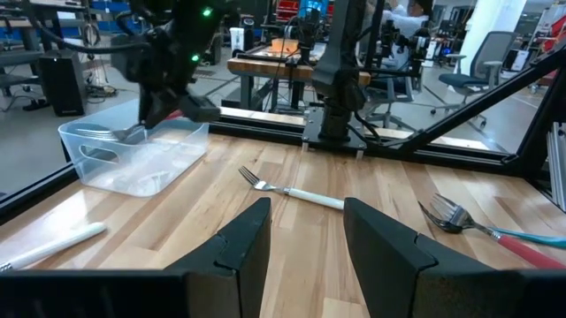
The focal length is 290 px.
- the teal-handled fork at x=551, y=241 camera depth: 36.3 cm
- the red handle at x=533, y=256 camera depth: 33.8 cm
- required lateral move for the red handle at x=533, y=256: right
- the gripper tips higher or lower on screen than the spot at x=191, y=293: higher
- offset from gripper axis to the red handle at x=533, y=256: 28.6 cm to the right / 16.7 cm down
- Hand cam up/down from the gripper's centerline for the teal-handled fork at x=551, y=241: down
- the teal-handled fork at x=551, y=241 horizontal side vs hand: right
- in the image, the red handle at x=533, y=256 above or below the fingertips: below
